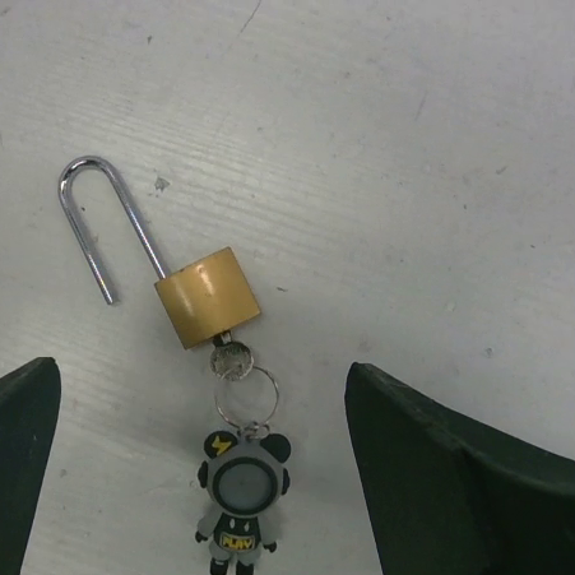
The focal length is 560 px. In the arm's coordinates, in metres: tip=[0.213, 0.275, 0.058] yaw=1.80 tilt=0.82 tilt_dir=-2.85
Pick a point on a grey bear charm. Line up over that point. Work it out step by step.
Grey bear charm: at (245, 481)
Spot straight below the gripper: (213, 349)
Error right in the image ≈ 0.012 m
Error up in the image ≈ -0.043 m
Image right, in the arm's axes = (cos(yaw), sin(yaw)) = (cos(1.80), sin(1.80)) = (-0.227, 0.974)
Image up, in the arm's axes = (-sin(yaw), cos(yaw)) = (-0.974, -0.227)
Move = error right · image right + error up · image up = 0.012 · (-0.227, 0.974) + (-0.043) · (-0.974, -0.227) = (0.039, 0.021) m
Target = tip + move = (0.213, 0.275) + (0.039, 0.021) = (0.252, 0.296) m
Distance to move = √(0.039² + 0.021²) = 0.044 m
Lined up to begin with (within 0.02 m)? 0.044 ≥ 0.02, so no
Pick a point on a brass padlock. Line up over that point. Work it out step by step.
Brass padlock: at (207, 296)
Spot straight below the gripper: (213, 349)
Error right in the image ≈ -0.002 m
Error up in the image ≈ 0.019 m
Image right, in the arm's axes = (cos(yaw), sin(yaw)) = (cos(1.80), sin(1.80)) = (-0.227, 0.974)
Image up, in the arm's axes = (-sin(yaw), cos(yaw)) = (-0.974, -0.227)
Move = error right · image right + error up · image up = -0.002 · (-0.227, 0.974) + 0.019 · (-0.974, -0.227) = (-0.018, -0.006) m
Target = tip + move = (0.213, 0.275) + (-0.018, -0.006) = (0.195, 0.269) m
Distance to move = √((-0.018)² + (-0.006)²) = 0.019 m
Lined up to begin with (within 0.02 m)? 0.019 < 0.02, so yes
